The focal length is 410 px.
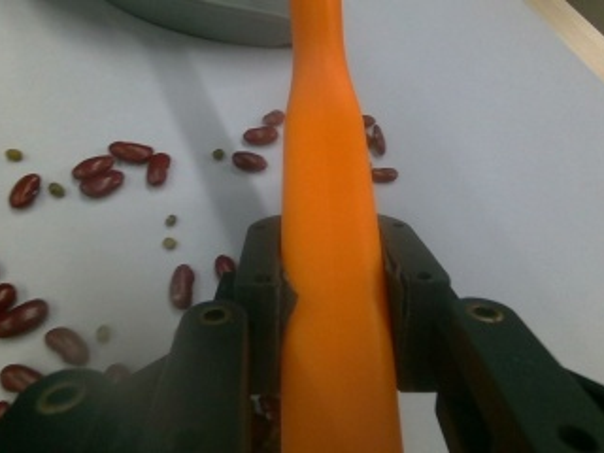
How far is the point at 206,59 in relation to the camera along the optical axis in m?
0.207

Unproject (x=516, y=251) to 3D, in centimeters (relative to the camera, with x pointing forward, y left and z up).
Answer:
(18.6, -9.6, -1.1)

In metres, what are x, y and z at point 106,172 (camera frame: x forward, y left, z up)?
(0.157, 0.076, 0.021)

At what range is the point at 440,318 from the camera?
74 millimetres

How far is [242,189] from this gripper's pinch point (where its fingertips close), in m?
0.069

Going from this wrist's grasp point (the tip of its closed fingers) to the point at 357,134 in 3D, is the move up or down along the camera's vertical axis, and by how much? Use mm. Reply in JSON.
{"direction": "up", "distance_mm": 26}

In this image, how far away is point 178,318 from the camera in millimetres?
137

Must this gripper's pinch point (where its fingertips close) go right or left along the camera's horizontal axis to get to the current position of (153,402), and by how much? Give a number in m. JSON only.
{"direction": "left", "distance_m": 0.024}

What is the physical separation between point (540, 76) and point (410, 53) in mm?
89

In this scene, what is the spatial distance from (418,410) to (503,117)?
0.175 m

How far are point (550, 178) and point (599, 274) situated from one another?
5.5 cm

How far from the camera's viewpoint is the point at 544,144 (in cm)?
23.1

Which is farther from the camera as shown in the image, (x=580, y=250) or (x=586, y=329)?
(x=580, y=250)

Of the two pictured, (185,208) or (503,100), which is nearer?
(185,208)

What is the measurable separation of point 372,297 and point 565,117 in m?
0.234

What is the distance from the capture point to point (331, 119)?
0.088 meters

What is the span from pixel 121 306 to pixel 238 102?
110 mm

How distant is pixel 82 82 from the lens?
181 mm

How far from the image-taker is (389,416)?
70 mm

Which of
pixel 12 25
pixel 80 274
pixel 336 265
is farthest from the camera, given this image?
pixel 12 25

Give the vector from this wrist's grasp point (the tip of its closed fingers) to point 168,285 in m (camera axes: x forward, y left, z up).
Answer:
(0.030, 0.052, -0.015)

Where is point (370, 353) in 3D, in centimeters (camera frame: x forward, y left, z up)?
(7.5, -1.2, -2.3)

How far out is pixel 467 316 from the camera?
6.9cm

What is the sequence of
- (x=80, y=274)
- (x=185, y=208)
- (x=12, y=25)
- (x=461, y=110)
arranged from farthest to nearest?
(x=461, y=110), (x=12, y=25), (x=185, y=208), (x=80, y=274)

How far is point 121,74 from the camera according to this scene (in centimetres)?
18.8

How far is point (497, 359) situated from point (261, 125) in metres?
0.156

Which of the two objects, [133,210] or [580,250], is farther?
[580,250]
